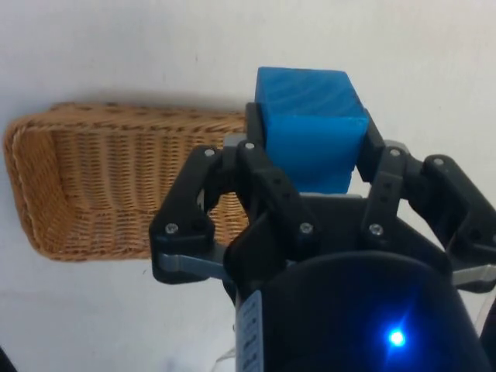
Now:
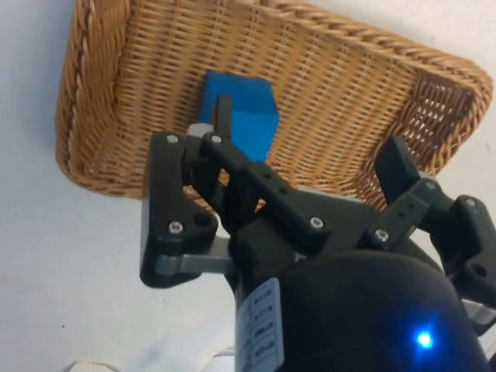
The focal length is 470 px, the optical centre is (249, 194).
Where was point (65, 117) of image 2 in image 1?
[26, 222]
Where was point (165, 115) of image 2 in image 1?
[106, 196]
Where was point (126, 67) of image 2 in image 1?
[65, 174]
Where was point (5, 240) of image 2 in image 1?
[29, 299]
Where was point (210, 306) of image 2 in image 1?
[202, 320]
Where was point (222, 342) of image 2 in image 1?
[225, 346]
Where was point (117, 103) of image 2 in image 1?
[68, 197]
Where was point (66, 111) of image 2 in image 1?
[25, 218]
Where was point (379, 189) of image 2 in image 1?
hidden
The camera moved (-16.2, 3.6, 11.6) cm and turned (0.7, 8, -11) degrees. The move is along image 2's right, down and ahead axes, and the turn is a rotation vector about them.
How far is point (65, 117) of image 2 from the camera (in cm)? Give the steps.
Same point in image 1: (26, 222)
Lens distortion: small
Without the rotation = (26, 222) rotated by (-0.7, -8, 11) degrees = (-62, 177)
Parallax in x = -62 - 65 = -127 px
Pixels from centre = -62 - 249 = -311 px
Depth = (focal length * move right - pixels from centre * move ahead) / parallax = (470 * (-16.2) - (-311) * 11.6) / (-127) = (-7614 - (-3607.6)) / (-127) = -4006.4 / (-127) = 31.5 cm
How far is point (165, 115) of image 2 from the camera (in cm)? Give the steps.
Same point in image 1: (106, 196)
Lens distortion: small
Without the rotation = (106, 196) rotated by (-0.7, -8, 11) degrees = (33, 167)
Parallax in x = 33 - 165 = -132 px
Pixels from centre = 33 - 249 = -216 px
Depth = (focal length * move right - pixels from centre * move ahead) / parallax = (470 * (-16.2) - (-216) * 11.6) / (-132) = (-7614 - (-2505.6)) / (-132) = -5108.4 / (-132) = 38.7 cm
